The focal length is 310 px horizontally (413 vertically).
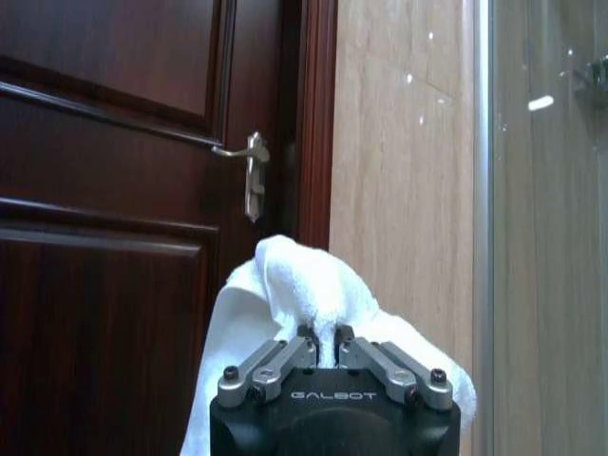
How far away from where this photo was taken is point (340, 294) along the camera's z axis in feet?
0.729

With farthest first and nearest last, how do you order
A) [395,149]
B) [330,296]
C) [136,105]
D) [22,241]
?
[395,149] > [136,105] > [22,241] > [330,296]

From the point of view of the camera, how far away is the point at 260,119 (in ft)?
2.347

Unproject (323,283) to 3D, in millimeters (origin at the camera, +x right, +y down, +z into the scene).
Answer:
(12, 28, 220)

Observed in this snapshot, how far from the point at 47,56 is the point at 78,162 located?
0.141m

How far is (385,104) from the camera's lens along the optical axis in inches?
29.63

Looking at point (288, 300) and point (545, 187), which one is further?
point (545, 187)

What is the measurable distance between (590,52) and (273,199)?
151.3 cm

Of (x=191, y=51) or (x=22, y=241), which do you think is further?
(x=191, y=51)

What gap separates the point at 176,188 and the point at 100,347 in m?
0.257

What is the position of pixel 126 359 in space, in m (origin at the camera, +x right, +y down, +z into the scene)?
(-0.336, 0.179, 0.575)

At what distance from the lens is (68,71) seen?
542 mm

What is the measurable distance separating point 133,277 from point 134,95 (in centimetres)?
26.2

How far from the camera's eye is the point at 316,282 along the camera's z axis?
219 mm

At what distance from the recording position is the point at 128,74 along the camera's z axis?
0.584m

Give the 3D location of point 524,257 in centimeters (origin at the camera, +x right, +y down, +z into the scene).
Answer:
(71.5, 6.4, 99.8)

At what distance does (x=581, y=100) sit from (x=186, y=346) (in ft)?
5.340

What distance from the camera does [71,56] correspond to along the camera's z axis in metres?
0.544

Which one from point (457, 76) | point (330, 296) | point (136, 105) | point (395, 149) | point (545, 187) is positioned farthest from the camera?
point (545, 187)

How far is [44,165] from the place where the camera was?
527 mm

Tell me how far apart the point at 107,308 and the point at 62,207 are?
0.501 feet

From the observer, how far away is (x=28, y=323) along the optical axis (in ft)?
1.663

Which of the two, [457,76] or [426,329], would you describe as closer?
[426,329]
